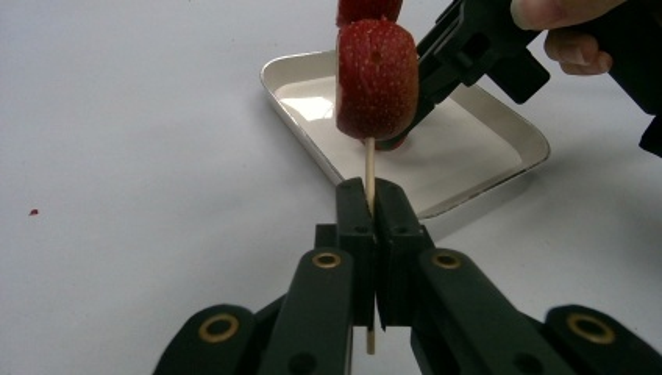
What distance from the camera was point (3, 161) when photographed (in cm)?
15.8

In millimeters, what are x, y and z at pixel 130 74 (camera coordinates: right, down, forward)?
(-132, -74, 220)

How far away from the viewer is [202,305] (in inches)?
5.05

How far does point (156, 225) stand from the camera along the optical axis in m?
0.148

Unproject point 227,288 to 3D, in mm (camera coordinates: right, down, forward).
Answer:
(-41, 40, 135)

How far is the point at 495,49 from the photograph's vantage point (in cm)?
13.4

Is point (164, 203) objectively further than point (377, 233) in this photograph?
Yes

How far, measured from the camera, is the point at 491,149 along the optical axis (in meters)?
0.227

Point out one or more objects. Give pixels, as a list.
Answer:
- loaded skewer (370, 167)

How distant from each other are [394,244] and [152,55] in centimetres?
24.2

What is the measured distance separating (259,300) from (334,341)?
9.0 centimetres

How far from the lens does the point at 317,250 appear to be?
0.075 metres

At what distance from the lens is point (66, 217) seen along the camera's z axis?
143 mm

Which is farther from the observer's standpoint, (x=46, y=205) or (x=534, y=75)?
(x=534, y=75)

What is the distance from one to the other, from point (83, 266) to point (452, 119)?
0.752 ft

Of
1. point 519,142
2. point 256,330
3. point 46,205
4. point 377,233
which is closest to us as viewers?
point 256,330

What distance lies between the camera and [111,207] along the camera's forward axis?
0.494 feet

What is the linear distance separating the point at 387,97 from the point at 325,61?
0.576ft
